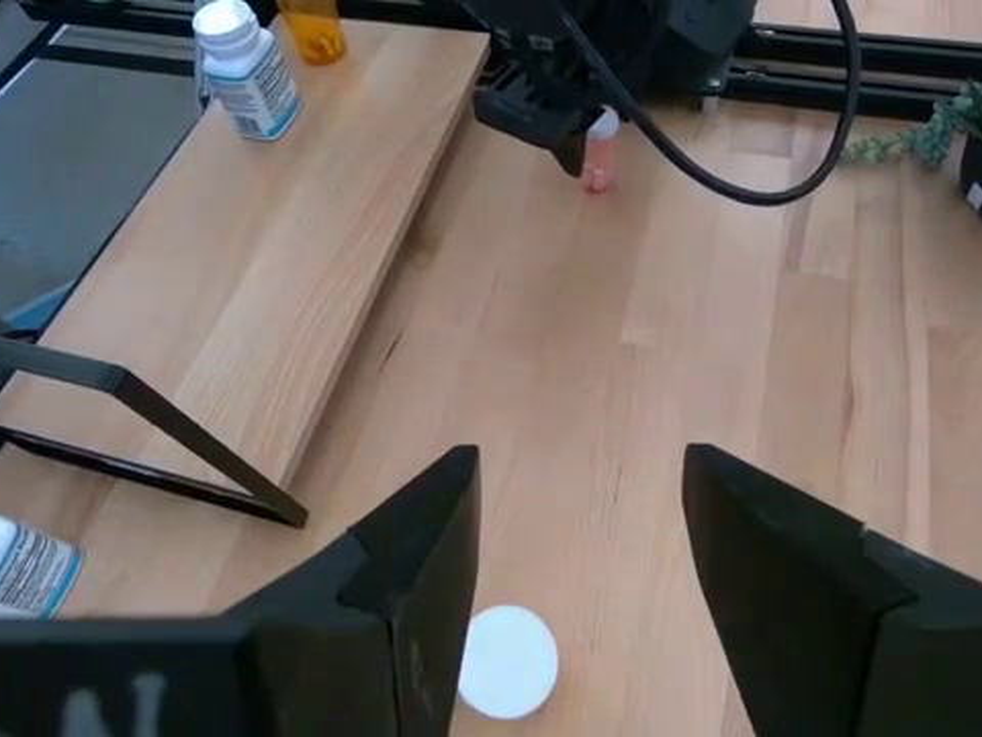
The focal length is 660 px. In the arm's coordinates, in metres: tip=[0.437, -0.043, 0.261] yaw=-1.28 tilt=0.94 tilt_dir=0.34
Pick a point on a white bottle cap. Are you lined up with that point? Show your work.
White bottle cap: pixel (508, 660)
Spot straight below the gripper: (581, 690)
Error right in the picture ~ -0.031 m
Error up in the picture ~ 0.004 m
Picture right, in the arm's axes = (cos(yaw), sin(yaw)) = (cos(-1.28), sin(-1.28)) = (0.287, -0.958)
Picture up, in the arm's axes = (-sin(yaw), cos(yaw)) = (0.958, 0.287)
Move = error right * picture right + error up * picture up = -0.031 * (0.287, -0.958) + 0.004 * (0.958, 0.287) = (-0.005, 0.031) m
Goal = tip + move = (0.437, -0.043) + (-0.005, 0.031) = (0.432, -0.012) m
Distance to move = sqrt((-0.005)**2 + 0.031**2) = 0.031 m
Lined up (within 0.02 m)? 0.031 >= 0.02, so no
